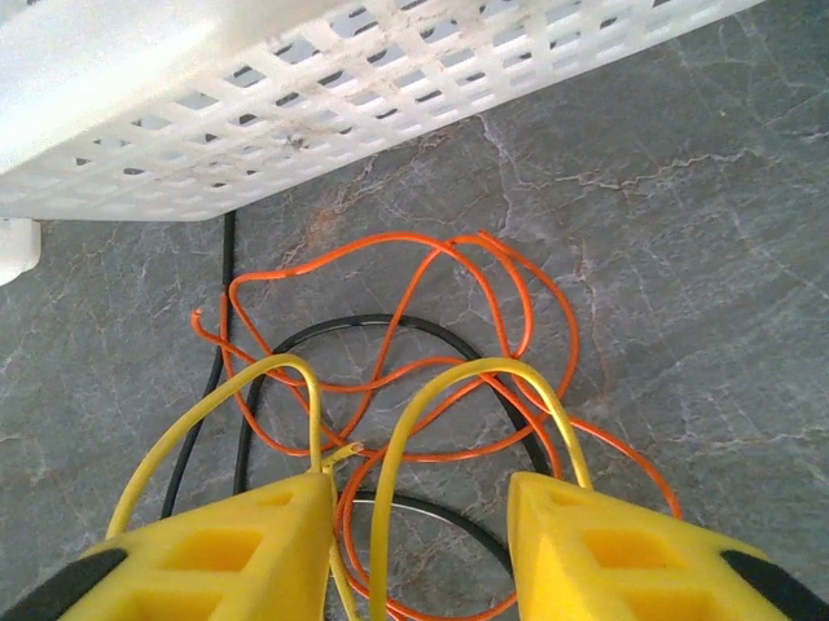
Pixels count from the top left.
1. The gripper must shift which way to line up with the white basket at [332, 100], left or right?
left
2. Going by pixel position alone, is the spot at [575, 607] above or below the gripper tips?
below
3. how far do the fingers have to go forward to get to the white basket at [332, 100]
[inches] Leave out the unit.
1.6
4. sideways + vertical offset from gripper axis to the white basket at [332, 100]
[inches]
left 0.7 / up 2.6
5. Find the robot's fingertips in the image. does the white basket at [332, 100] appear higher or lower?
higher
